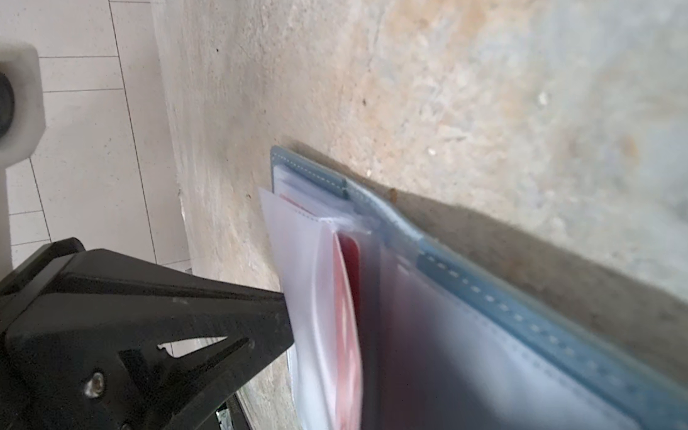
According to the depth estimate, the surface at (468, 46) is 7.8 cm from the camera.
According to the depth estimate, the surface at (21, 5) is 51.3 cm from the camera.
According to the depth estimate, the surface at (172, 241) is 62.7 cm from the camera.
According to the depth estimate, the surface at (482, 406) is 8.0 cm from the camera.
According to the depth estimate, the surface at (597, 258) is 6.1 cm from the camera.
